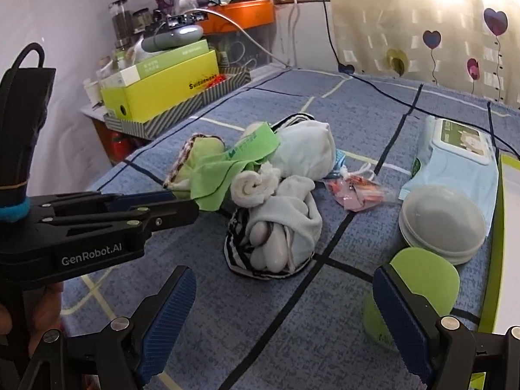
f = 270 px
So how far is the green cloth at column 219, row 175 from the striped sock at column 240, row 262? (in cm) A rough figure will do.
about 9 centimeters
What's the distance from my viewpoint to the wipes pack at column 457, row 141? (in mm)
about 220 millimeters
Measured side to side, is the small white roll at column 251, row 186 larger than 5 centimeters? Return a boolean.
false
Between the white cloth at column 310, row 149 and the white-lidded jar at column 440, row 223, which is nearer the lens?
the white-lidded jar
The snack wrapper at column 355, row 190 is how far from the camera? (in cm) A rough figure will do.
about 24 centimeters
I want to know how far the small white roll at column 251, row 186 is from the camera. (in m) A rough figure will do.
about 0.20 meters
